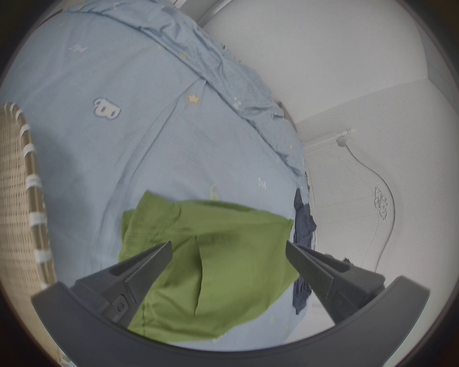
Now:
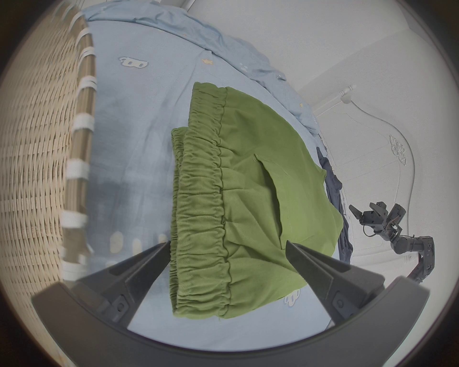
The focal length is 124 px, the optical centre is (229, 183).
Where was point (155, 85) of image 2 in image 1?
[117, 150]
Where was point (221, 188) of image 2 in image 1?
hidden
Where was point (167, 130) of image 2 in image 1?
[120, 210]
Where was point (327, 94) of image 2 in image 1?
[324, 132]
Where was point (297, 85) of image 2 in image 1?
[298, 117]
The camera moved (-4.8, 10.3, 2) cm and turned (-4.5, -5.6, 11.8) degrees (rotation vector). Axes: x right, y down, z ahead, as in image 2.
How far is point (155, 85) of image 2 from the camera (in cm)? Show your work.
In image 1: (117, 150)
Lens distortion: too large to triangulate
Depth: about 11.9 cm
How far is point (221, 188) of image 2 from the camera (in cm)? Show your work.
In image 1: hidden, so can't triangulate
Depth: about 8.6 cm
